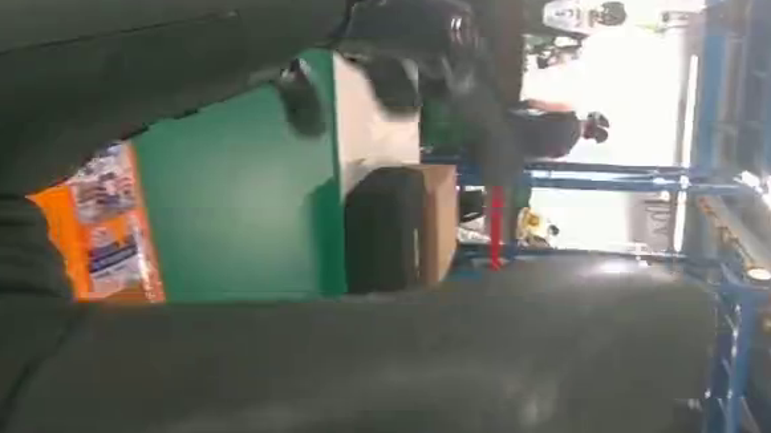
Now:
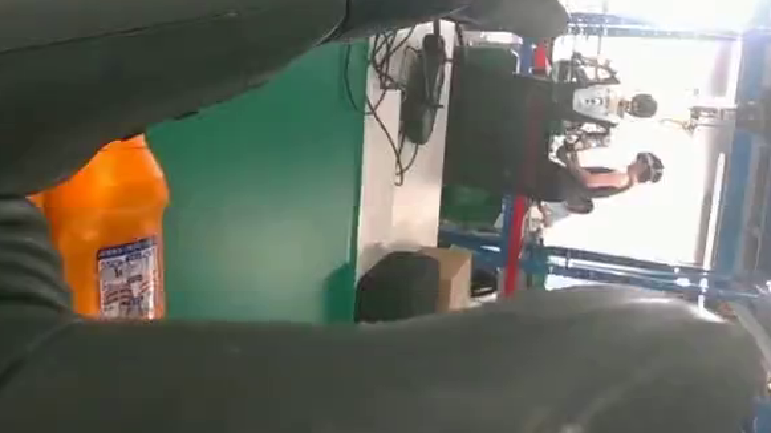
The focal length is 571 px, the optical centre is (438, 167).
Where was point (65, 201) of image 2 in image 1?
hidden
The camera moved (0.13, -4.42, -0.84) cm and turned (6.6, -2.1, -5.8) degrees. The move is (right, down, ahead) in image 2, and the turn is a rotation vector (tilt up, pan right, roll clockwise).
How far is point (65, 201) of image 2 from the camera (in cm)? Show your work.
Same point in image 1: hidden, so can't triangulate
Estimated depth ≈ 33.2 cm
